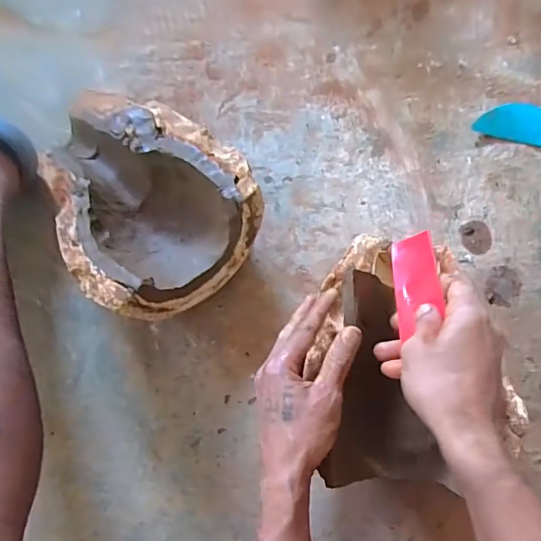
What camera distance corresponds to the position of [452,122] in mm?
538

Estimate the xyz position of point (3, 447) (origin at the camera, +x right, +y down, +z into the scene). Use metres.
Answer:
(-0.215, 0.145, 0.398)

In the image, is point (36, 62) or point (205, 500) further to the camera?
point (36, 62)

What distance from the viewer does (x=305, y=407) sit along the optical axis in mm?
370

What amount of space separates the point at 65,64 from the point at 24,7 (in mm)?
93

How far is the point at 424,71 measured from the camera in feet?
1.82

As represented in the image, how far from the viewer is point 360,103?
56.1 centimetres

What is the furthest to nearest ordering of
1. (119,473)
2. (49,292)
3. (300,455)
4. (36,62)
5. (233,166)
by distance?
(36,62)
(49,292)
(119,473)
(233,166)
(300,455)

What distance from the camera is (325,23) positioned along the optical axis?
584 millimetres

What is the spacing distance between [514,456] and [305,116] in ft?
1.34

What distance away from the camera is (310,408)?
36.9 centimetres

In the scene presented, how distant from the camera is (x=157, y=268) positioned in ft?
1.68

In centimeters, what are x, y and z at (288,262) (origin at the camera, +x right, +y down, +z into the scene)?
(2.1, -0.5, 53.8)

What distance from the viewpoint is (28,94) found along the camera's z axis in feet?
2.13

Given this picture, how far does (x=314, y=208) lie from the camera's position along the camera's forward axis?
0.55 meters

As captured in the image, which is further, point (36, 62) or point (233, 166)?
point (36, 62)

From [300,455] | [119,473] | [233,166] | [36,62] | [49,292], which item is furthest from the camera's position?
[36,62]

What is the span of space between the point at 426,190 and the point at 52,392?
0.47m

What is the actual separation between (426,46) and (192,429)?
0.49 metres

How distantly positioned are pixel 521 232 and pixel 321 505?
1.161 ft

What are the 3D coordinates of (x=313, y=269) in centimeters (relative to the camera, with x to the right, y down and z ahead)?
(4.8, 0.2, 53.3)

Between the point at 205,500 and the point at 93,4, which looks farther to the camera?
the point at 93,4

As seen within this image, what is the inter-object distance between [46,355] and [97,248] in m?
0.17
